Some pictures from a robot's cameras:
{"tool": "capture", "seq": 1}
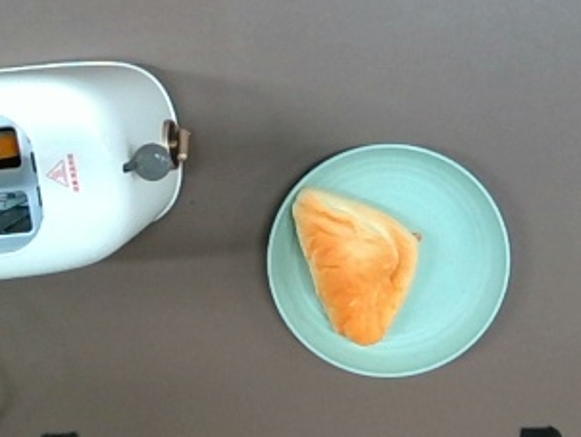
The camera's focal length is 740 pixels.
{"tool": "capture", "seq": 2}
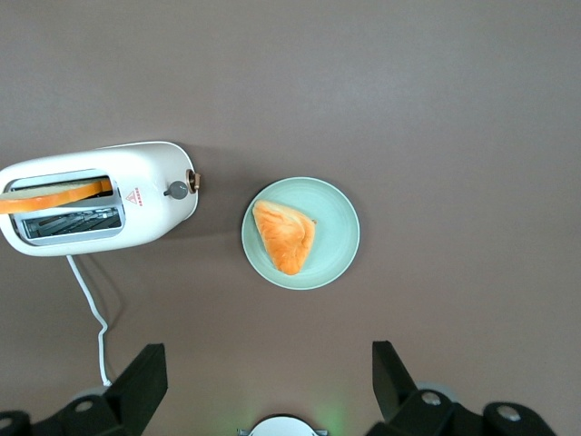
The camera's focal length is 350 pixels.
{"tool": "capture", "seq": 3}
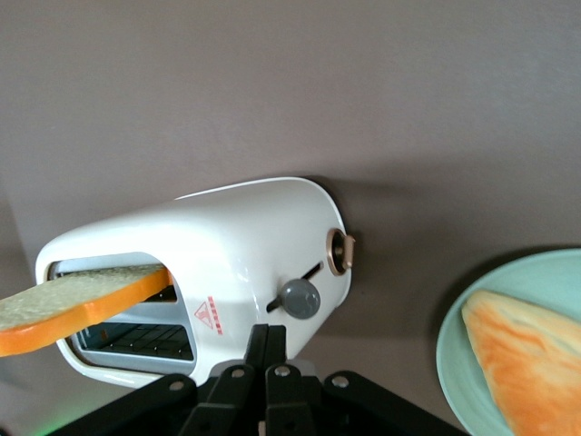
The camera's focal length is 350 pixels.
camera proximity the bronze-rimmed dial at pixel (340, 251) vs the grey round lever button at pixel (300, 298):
grey round lever button
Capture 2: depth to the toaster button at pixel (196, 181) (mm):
550
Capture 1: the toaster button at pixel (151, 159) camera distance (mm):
486
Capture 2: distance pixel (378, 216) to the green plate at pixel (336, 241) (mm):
82
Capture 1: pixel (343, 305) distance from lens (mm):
599
